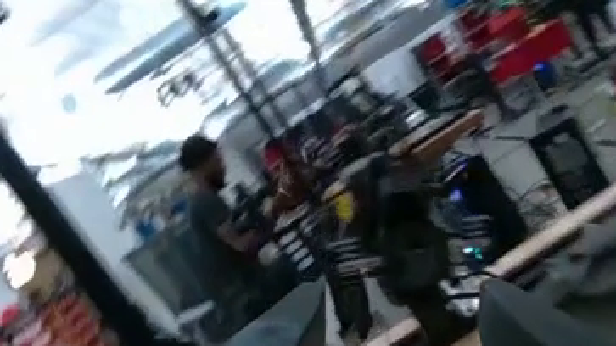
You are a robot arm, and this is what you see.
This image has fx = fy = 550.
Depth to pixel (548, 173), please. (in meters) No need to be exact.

2.7 metres

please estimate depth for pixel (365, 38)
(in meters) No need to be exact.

5.1 metres

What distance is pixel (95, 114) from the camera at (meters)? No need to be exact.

4.9 metres

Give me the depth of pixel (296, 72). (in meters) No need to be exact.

5.1 metres

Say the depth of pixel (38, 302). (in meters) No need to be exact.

4.5 metres

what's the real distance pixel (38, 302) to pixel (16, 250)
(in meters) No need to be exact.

0.5 metres

